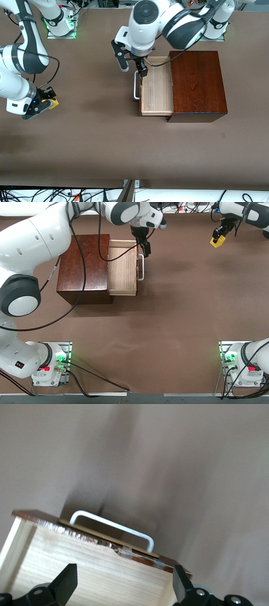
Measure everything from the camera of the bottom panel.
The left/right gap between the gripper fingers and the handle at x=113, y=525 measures 1.3 in left.
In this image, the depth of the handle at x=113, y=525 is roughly 12.4 in.
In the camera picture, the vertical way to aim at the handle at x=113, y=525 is up.
